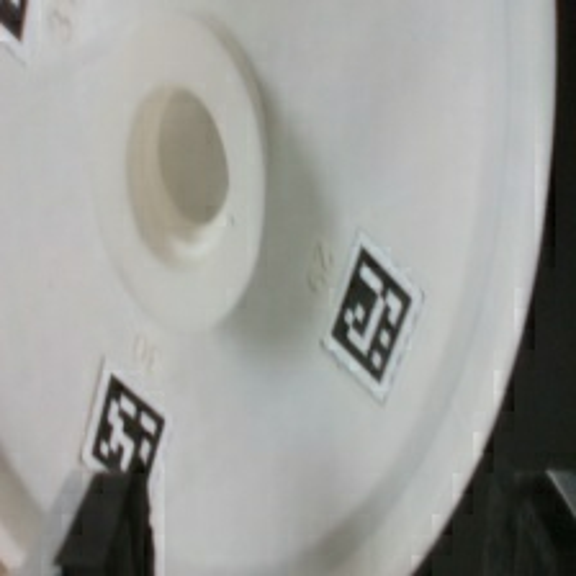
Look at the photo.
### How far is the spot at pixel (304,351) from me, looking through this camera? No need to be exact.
14 centimeters

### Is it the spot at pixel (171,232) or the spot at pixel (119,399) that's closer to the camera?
the spot at pixel (171,232)

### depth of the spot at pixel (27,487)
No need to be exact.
14 centimeters

